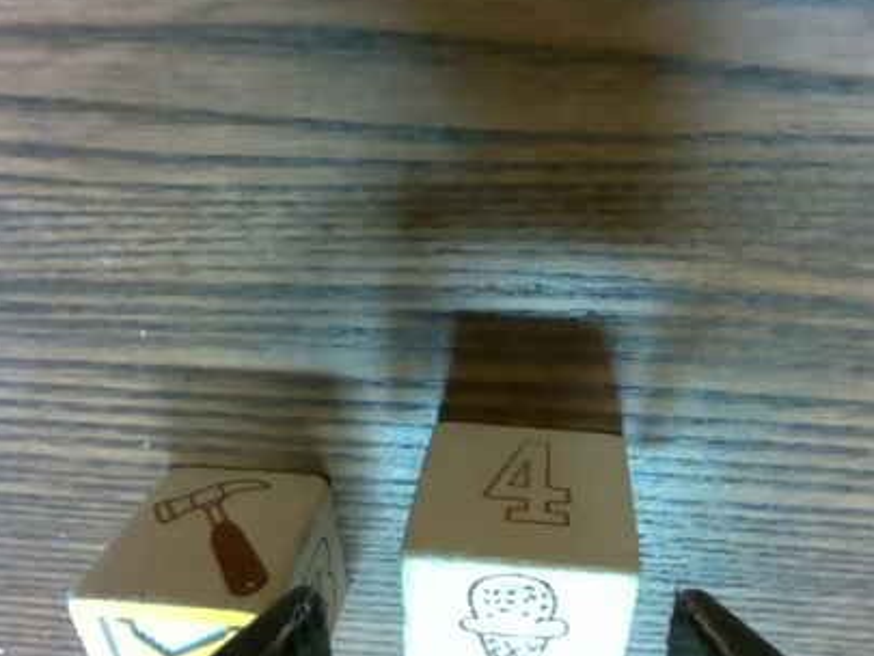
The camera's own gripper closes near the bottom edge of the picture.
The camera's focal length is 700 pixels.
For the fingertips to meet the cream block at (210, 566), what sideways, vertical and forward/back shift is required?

4.1 cm left; 0.3 cm up; 0.9 cm forward.

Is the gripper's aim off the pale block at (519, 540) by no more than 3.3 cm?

Yes.

